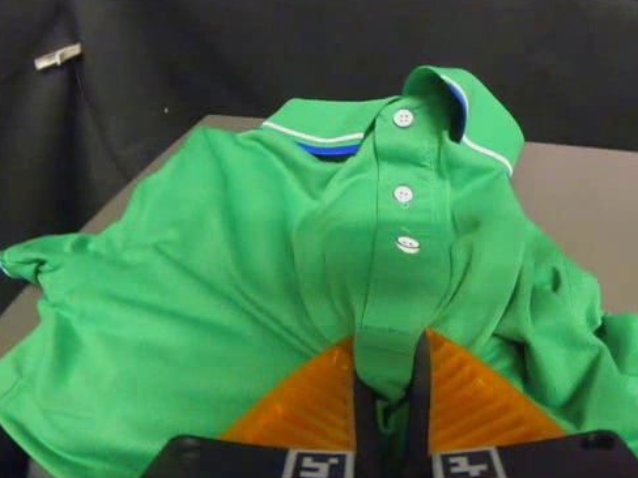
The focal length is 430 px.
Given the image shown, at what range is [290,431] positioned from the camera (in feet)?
0.316

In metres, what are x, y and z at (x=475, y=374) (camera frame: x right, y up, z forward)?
(0.044, -0.048, 0.117)

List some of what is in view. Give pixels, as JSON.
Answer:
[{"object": "green shirt", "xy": [283, 265]}]

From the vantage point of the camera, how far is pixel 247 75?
742 millimetres

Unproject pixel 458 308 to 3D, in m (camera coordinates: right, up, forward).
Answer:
(0.050, -0.031, 0.151)

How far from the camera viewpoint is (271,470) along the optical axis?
75mm

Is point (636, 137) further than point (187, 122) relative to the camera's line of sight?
No

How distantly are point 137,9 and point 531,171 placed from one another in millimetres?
803

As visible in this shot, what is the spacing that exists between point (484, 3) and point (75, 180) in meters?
0.940

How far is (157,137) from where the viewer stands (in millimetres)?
924

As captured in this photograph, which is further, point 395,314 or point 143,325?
point 143,325

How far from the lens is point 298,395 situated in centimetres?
11.5

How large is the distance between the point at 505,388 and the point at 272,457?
0.067 m

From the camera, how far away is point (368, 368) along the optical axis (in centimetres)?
12.7

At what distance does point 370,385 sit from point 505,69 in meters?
0.657

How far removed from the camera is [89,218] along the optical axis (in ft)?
3.138

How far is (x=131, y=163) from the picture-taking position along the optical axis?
96.3 cm

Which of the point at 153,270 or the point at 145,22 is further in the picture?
the point at 145,22
